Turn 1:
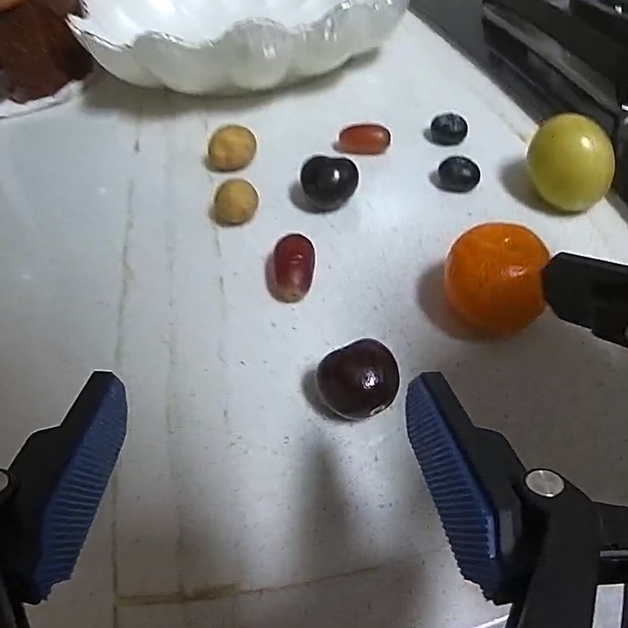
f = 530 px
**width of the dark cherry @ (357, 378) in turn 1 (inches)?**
1.2 in

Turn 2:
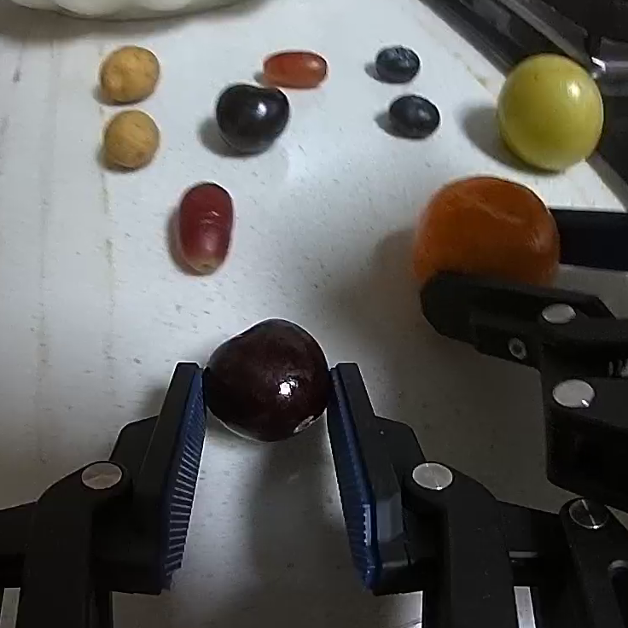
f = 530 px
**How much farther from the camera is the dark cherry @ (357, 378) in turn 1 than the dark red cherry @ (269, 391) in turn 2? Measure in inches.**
2.4 in

